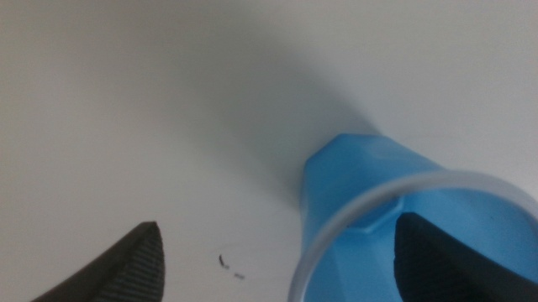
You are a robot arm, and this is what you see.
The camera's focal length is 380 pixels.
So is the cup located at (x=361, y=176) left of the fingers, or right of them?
It's right for the cup located at (x=361, y=176).
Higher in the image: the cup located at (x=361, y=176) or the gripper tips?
The cup located at (x=361, y=176) is higher in the image.
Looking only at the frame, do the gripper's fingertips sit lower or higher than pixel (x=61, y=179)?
In the frame, the gripper's fingertips appear lower than pixel (x=61, y=179).
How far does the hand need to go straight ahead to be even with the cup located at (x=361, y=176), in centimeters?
Still 5.3cm.
